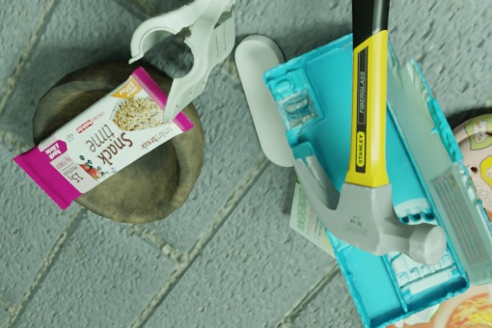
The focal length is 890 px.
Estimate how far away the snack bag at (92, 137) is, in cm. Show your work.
Edges: (41, 188), (166, 95)
Actual size ≈ 14.0 cm
Apparent size = √((166 - 41)² + (188 - 95)²) = 156 px
Distance = focal length · actual size / apparent size = 890 · 14.0 / 156 = 79.9 cm
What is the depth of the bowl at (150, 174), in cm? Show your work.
Edges: (33, 140), (205, 140)
Actual size ≈ 16.3 cm
Apparent size = 205 - 33 = 172 px
Distance = focal length · actual size / apparent size = 890 · 16.3 / 172 = 84.3 cm
